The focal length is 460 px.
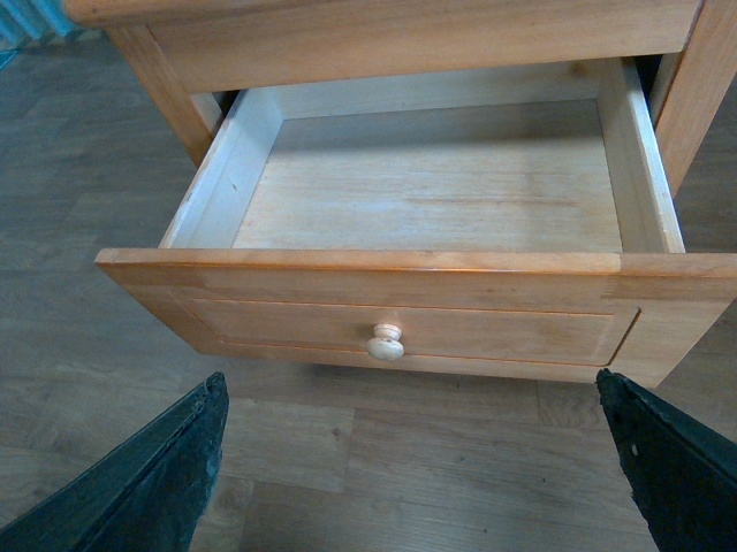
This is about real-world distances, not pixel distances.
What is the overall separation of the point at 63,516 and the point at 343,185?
40.6 cm

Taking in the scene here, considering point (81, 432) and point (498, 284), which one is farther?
point (81, 432)

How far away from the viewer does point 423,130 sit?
1.547ft

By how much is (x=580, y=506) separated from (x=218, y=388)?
1.823ft

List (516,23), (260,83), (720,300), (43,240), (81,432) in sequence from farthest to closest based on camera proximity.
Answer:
(43,240) > (81,432) > (260,83) > (516,23) > (720,300)

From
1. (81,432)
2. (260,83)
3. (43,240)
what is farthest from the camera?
(43,240)

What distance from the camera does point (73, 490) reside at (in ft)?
0.221

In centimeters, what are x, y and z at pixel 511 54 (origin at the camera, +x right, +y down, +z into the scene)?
(9.8, -15.6, 31.3)

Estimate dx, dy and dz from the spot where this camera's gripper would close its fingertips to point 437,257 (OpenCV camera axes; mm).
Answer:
(28, -36, 146)

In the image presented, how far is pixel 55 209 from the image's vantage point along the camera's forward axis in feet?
3.396

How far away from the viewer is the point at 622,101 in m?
0.359

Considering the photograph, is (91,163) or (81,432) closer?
(81,432)

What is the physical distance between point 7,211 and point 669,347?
4.335ft

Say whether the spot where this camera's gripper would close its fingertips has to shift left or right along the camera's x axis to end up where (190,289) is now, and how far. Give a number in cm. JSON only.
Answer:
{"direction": "left", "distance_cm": 12.8}

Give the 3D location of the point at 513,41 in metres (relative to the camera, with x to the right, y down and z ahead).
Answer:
(0.097, -0.161, 0.306)

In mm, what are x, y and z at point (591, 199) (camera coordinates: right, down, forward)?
(187, -69, 385)

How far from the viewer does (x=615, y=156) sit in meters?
0.378

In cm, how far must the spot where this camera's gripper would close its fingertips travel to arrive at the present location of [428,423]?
53.4

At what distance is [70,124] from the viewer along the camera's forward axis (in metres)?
1.236

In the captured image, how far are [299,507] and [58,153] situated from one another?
3.642ft

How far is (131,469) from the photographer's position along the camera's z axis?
0.071m

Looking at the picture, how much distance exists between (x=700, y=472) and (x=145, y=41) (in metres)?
0.420

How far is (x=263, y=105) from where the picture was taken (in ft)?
1.567

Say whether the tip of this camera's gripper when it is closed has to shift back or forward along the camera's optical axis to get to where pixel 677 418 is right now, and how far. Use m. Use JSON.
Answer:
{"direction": "back", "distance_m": 0.020}

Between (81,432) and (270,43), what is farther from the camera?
(81,432)

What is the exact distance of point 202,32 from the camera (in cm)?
33.8

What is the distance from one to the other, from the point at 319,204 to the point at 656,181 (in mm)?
276
